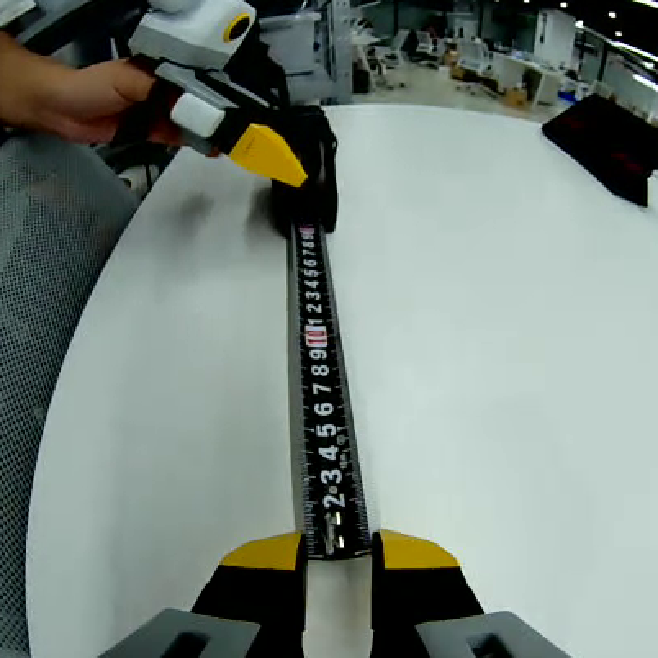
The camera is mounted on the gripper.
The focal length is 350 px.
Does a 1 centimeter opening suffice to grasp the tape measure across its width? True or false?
false
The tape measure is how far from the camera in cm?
approximately 11.2 centimeters
